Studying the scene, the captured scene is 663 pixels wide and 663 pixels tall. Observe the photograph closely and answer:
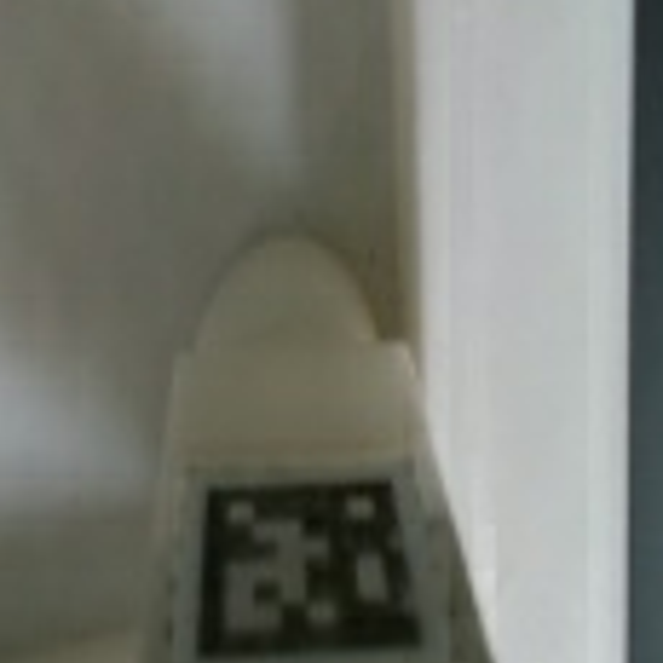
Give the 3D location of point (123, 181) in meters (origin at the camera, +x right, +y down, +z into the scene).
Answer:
(-0.032, -0.013, 0.139)

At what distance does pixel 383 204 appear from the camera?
14.3 cm

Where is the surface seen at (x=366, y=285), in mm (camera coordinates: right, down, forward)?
(5, -4, 144)

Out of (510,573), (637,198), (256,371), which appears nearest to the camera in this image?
(256,371)

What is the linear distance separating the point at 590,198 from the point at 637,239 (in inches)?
1.45

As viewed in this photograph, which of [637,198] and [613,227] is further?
[637,198]

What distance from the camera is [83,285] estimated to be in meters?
0.142

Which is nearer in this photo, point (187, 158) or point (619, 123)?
point (619, 123)

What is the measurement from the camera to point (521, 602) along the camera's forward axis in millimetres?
129

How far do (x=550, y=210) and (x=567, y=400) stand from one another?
0.015 metres

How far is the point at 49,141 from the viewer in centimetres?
13.8

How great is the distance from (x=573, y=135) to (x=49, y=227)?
0.078 m

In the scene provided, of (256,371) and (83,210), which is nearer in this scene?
(256,371)

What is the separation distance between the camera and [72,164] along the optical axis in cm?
13.8

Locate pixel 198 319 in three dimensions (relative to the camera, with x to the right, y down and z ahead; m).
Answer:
(-0.021, -0.001, 0.144)

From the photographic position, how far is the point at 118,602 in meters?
0.150

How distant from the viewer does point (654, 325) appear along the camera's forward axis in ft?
0.509

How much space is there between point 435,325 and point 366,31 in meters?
0.032

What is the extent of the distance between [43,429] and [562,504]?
0.264ft

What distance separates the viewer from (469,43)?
0.378 feet

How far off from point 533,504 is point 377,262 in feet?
0.109

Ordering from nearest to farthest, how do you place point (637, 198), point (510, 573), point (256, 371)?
1. point (256, 371)
2. point (510, 573)
3. point (637, 198)

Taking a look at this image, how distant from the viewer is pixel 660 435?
159mm
